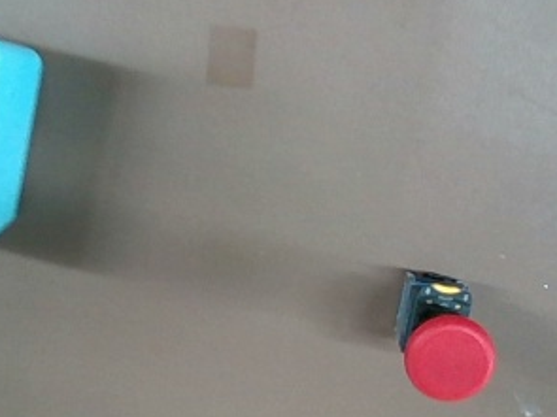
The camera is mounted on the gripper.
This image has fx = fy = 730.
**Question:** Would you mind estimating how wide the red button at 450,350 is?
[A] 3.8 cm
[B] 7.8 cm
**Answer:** [A]

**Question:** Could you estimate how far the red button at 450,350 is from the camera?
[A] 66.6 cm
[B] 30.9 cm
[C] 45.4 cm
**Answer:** [B]

